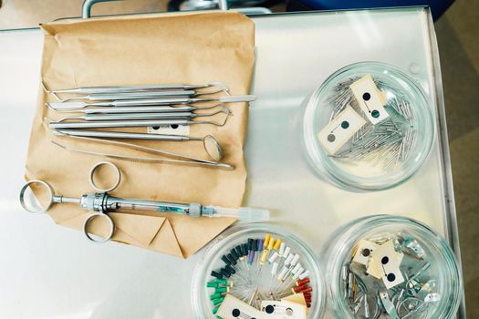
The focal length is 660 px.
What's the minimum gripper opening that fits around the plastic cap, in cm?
1.1 centimeters
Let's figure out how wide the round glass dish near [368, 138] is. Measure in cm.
11.7 centimeters
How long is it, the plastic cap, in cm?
5.5 centimeters
